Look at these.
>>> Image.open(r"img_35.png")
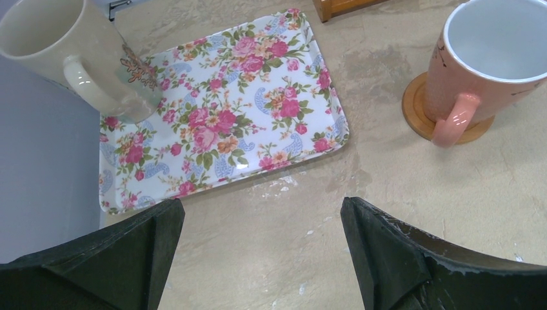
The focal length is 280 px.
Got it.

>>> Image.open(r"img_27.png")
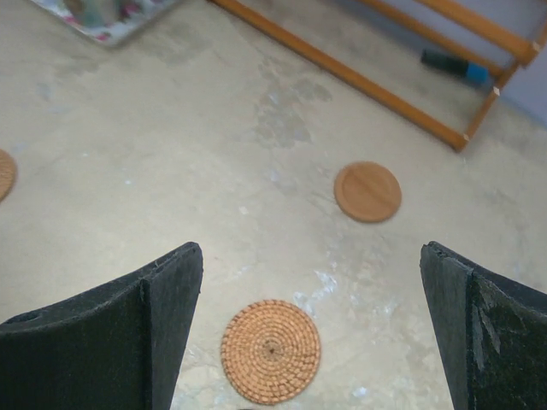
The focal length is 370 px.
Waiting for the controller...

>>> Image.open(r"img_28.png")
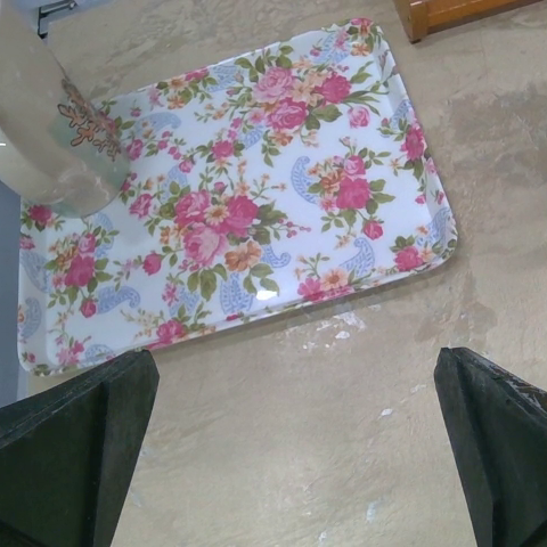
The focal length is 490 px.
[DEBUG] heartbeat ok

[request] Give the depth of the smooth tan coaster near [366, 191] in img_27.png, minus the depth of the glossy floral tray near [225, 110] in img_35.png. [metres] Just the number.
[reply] 0.153
